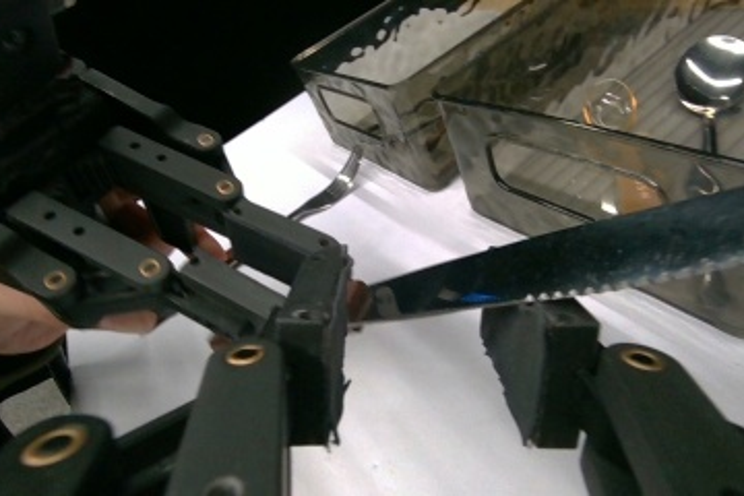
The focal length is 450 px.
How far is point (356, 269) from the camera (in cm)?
27.0
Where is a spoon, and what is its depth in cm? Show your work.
Pixel: (714, 73)
Opposite edges: (674, 71), (739, 103)
Size in pixels = √((739 - 674)² + (103 - 71)²) = 72 px
Physical size ≈ 3.7 cm
Distance = focal length × physical size / size in pixels = 450 × 3.7 / 72 = 23.1 cm
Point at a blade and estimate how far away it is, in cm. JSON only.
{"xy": [592, 267], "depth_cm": 7.7}
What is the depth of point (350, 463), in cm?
18.5
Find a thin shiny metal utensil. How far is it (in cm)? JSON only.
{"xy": [339, 187], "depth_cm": 34.1}
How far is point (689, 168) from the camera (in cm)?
13.3
